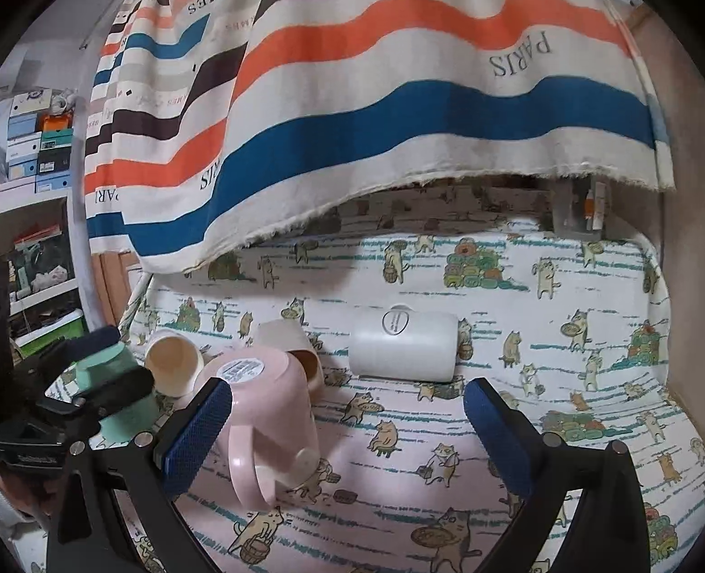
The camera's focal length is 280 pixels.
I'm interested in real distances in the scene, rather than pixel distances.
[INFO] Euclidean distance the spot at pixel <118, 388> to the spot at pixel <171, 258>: 36.2 centimeters
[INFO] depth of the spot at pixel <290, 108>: 25.2 centimeters
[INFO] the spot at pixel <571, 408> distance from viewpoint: 21.5 centimeters
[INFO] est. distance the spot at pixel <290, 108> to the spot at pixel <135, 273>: 63.6 centimeters
